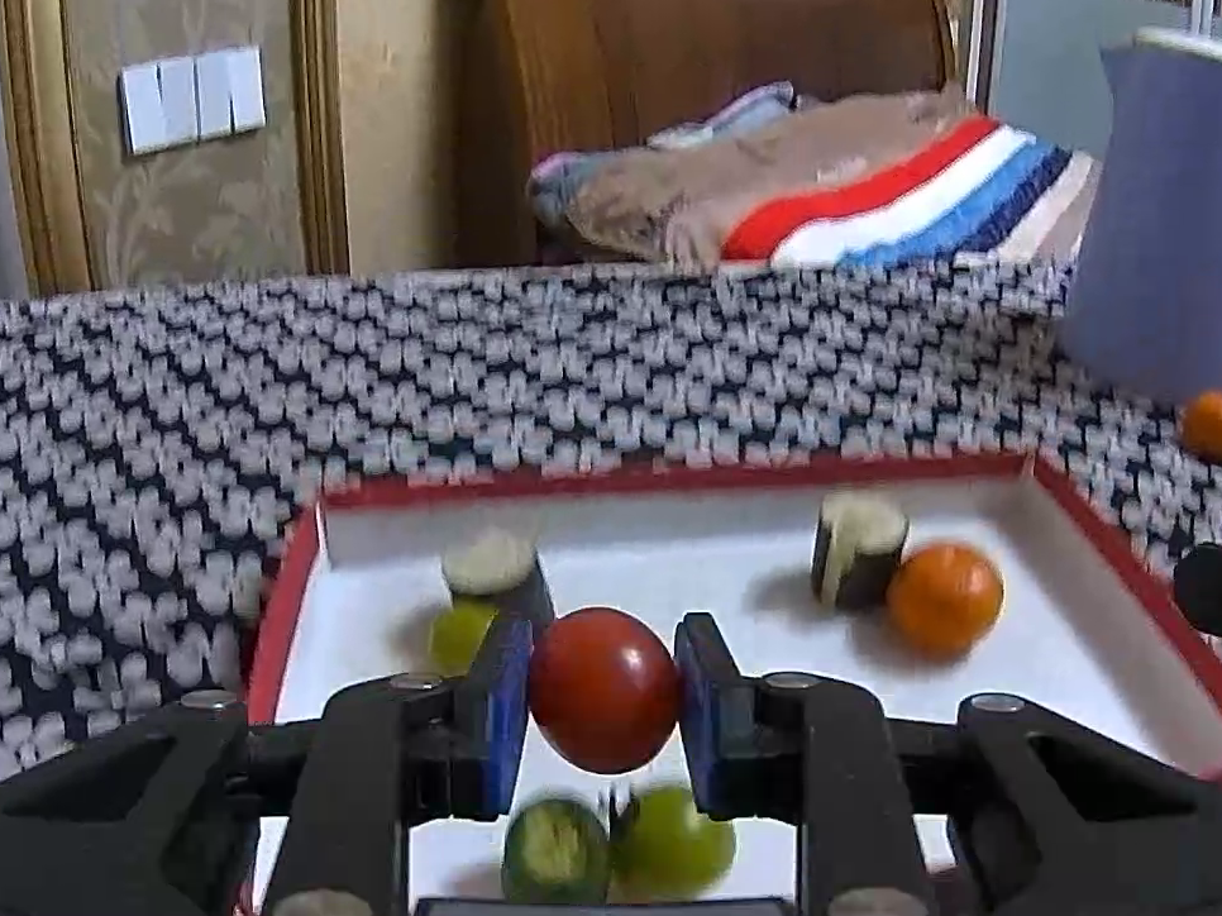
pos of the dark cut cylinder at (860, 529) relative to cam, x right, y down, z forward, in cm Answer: (9.8, 4.5, 34.5)
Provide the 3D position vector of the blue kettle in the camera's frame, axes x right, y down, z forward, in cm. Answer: (36.8, -7.2, 52.2)
